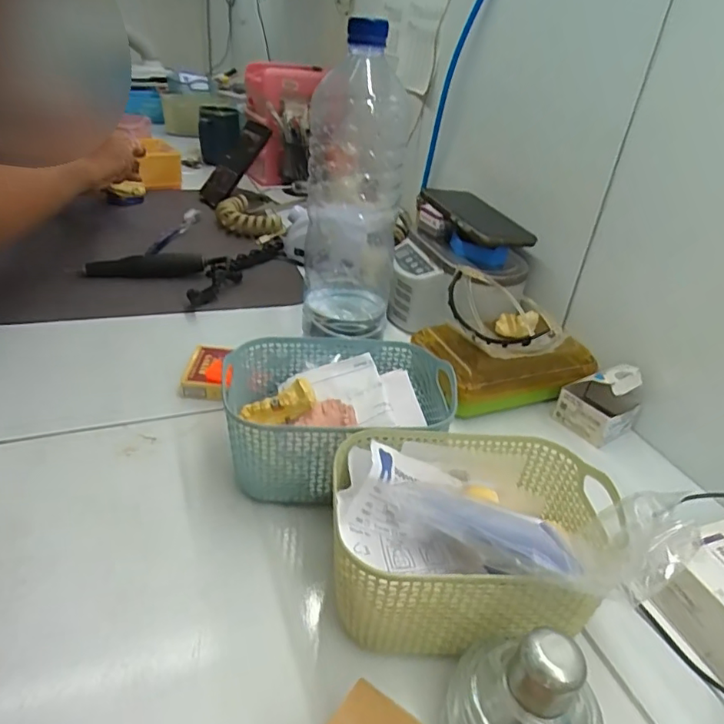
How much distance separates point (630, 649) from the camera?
0.354 m

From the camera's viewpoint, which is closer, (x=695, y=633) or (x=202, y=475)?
(x=695, y=633)

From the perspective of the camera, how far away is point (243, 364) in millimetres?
457

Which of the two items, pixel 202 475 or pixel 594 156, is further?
pixel 594 156

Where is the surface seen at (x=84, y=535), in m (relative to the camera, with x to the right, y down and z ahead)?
(-0.191, 0.119, 0.379)

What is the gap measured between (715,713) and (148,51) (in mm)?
2565

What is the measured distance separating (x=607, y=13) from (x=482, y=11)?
0.636ft

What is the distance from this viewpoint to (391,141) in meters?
0.466

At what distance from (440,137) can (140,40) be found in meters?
1.880

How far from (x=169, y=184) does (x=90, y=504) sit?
85.0 centimetres

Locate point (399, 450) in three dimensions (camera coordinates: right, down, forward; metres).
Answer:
(0.026, 0.062, 0.380)

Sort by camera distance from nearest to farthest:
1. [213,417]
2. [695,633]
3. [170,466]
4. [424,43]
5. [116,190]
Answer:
[695,633] < [170,466] < [213,417] < [116,190] < [424,43]

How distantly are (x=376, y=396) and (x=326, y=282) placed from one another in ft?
0.560

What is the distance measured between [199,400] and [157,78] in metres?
2.039

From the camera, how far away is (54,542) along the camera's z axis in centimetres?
37.1

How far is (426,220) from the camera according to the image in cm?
66.8

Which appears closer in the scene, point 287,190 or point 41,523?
point 41,523

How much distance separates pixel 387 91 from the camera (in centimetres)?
43.4

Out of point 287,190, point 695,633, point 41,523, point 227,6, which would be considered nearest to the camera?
point 695,633

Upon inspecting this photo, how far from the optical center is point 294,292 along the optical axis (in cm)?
69.5

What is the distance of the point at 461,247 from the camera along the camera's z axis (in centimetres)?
63.0

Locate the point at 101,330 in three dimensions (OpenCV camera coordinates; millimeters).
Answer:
(-292, -35, 614)

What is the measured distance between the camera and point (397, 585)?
0.281 metres
